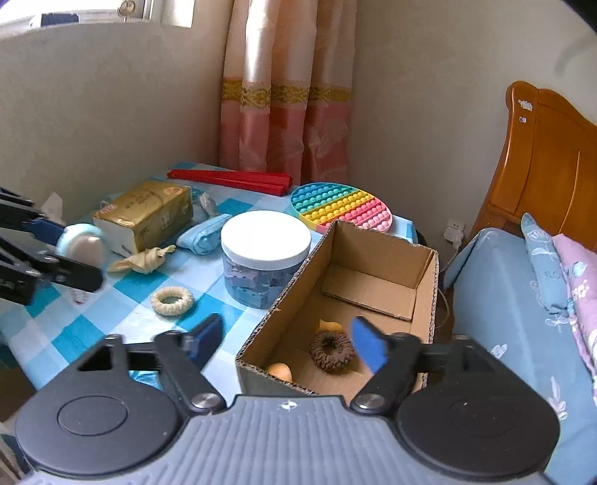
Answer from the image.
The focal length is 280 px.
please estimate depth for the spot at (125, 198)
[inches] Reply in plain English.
About 14.1 inches from the camera.
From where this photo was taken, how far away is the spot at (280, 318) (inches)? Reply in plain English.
Looks like 9.6 inches.
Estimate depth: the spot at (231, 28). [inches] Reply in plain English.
The camera is 21.5 inches from the spot at (231, 28).
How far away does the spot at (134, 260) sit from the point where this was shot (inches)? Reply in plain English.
Its depth is about 12.2 inches.
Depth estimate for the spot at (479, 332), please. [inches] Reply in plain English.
I'd estimate 25.3 inches.
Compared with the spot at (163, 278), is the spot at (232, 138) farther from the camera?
yep
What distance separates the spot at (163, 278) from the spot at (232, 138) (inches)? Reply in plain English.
Best guess: 21.2 inches.
